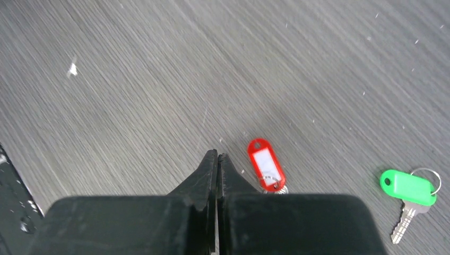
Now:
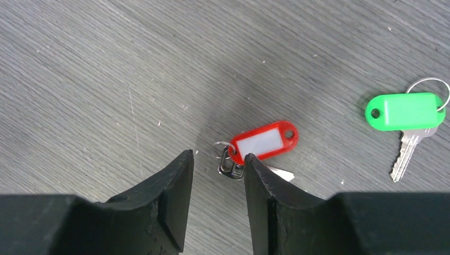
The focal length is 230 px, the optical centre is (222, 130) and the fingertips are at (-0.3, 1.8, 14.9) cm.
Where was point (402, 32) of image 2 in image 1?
[411, 132]
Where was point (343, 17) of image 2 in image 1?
[373, 110]
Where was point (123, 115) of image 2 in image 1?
[194, 124]
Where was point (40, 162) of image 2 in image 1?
[105, 138]
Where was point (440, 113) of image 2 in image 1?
[433, 197]
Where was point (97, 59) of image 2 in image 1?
[191, 79]
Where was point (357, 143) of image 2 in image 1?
[368, 202]
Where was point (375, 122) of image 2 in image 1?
[386, 188]
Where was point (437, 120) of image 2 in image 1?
[430, 201]
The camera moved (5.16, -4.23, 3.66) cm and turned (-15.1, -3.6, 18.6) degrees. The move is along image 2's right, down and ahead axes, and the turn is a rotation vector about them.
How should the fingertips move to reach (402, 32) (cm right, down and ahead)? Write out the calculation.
Same point in image 1: (411, 132)
Lens distortion: small
Corrected for the turn = (411, 132) rotated by (15.1, 3.6, -18.6) degrees = (431, -3)
Shift in y = -3 − 32 = -35 px
Pixels from centre = -3 − 130 = -133 px
Depth = (focal length × move down − pixels from centre × move ahead) ÷ shift = (230 × (-4.23) − (-133) × 3.66) ÷ (-35) = (-972.9 − (-486.78)) ÷ (-35) = -486.12 ÷ (-35) = 13.9 cm
Right of the camera = (x − centre x) × depth ÷ focal length = (402 − 222) × 13.9 ÷ 230 = 10.9 cm
Down from the camera = (y − centre y) × depth ÷ focal length = (32 − 130) × 13.9 ÷ 230 = -5.9 cm
Offset = (right, down, depth) − fingertips = (10.9, -5.9, 13.9) − (-0.3, 1.8, 14.9) = (11.2, -7.7, -1.0) cm
If I closed now, would that point be between the fingertips? no
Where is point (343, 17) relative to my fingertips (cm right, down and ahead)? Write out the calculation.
Same point in image 1: (373, 110)
Lens distortion: small
Corrected for the turn = (373, 110) rotated by (15.1, 3.6, -18.6) degrees = (383, -14)
Shift in x = 383 − 343 = 40 px
Pixels from centre = 383 − 222 = 161 px
Depth = (focal length × move right − pixels from centre × move ahead) ÷ shift = (230 × 5.16 − 161 × 3.66) ÷ 40 = (1186.8 − 589.26) ÷ 40 = 597.54 ÷ 40 = 14.9 cm
Right of the camera = (x − centre x) × depth ÷ focal length = (343 − 222) × 14.9 ÷ 230 = 7.8 cm
Down from the camera = (y − centre y) × depth ÷ focal length = (17 − 130) × 14.9 ÷ 230 = -7.3 cm
Offset = (right, down, depth) − fingertips = (7.8, -7.3, 14.9) − (-0.3, 1.8, 14.9) = (8.1, -9.1, 0.0) cm
If I closed now, would that point be between the fingertips? no
